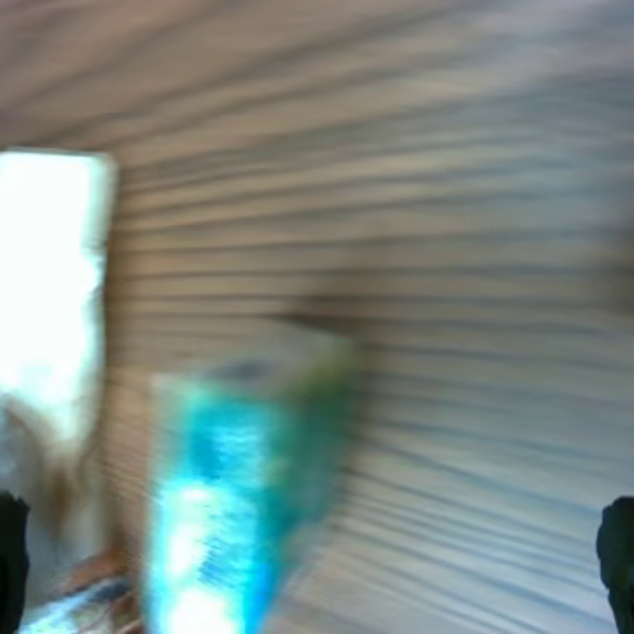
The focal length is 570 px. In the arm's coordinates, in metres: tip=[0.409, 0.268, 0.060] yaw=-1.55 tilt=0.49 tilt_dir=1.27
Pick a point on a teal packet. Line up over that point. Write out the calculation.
Teal packet: pixel (256, 411)
Spot straight below the gripper: (439, 386)
Error right in the picture ≈ -0.025 m
Error up in the picture ≈ 0.008 m (measured in the arm's xy plane; from this camera angle, the point appears below the landing spot)
Picture right, in the arm's axes = (cos(yaw), sin(yaw)) = (cos(-1.55), sin(-1.55)) = (0.021, -1.000)
Picture up, in the arm's axes = (-sin(yaw), cos(yaw)) = (1.000, 0.021)
Move = error right × picture right + error up × picture up = -0.025 × (0.021, -1.000) + 0.008 × (1.000, 0.021) = (0.007, 0.025) m
New position = tip + move = (0.409, 0.268) + (0.007, 0.025) = (0.416, 0.293) m
Distance to move = √(0.007² + 0.025²) = 0.026 m
Lined up before moving (within 0.02 m)? 0.026 ≥ 0.02, so no
